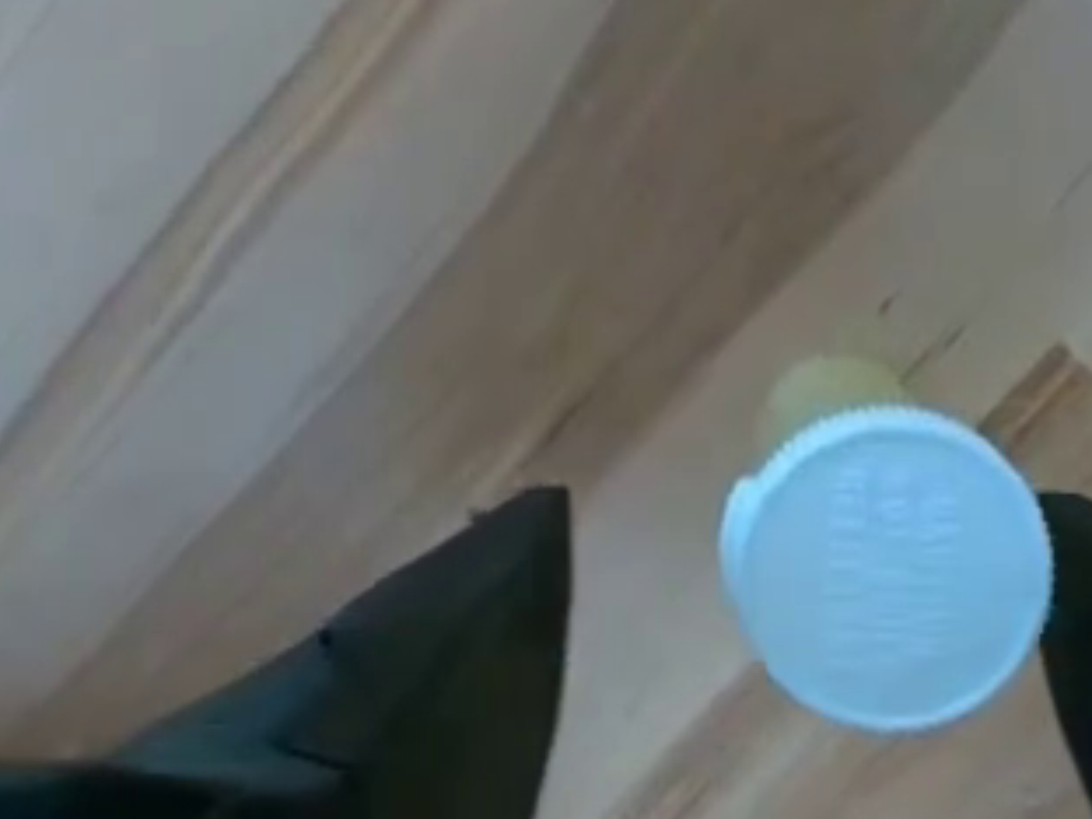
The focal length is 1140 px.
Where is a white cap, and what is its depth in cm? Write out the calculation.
Location: (887, 547)
Opposite edges: (749, 638), (1030, 497)
Span in pixels = √((1030 − 749)² + (638 − 497)²) = 314 px
Actual span ≈ 2.5 cm
Depth = focal length × actual span / span in pixels = 1140 × 2.5 / 314 = 9.1 cm
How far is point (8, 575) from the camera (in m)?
0.15
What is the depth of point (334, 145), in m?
0.15
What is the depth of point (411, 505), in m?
0.15
